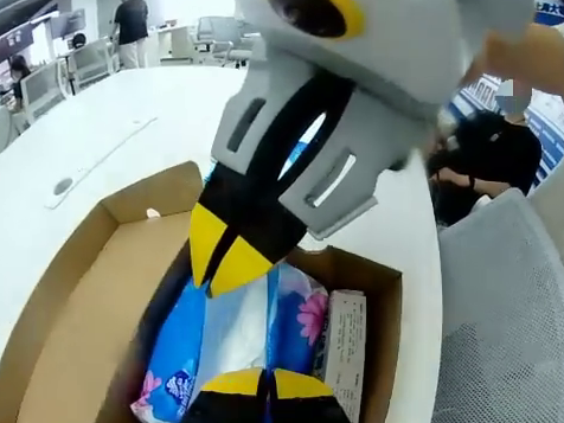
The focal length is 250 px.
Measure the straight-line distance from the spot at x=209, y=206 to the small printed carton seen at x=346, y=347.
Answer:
Approximately 126 mm
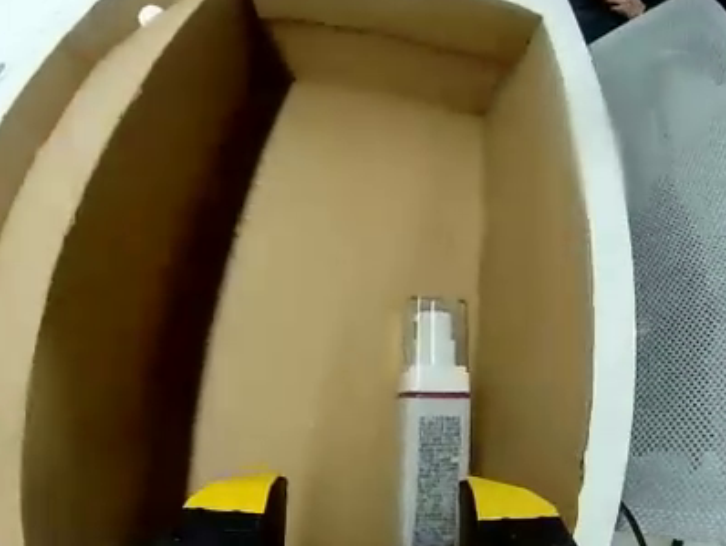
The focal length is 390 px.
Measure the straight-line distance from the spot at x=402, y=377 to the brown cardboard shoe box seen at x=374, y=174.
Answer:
Approximately 108 mm
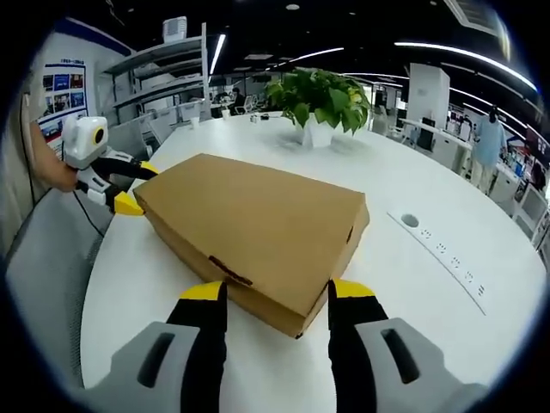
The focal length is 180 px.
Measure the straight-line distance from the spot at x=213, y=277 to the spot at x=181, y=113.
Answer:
Approximately 2377 mm
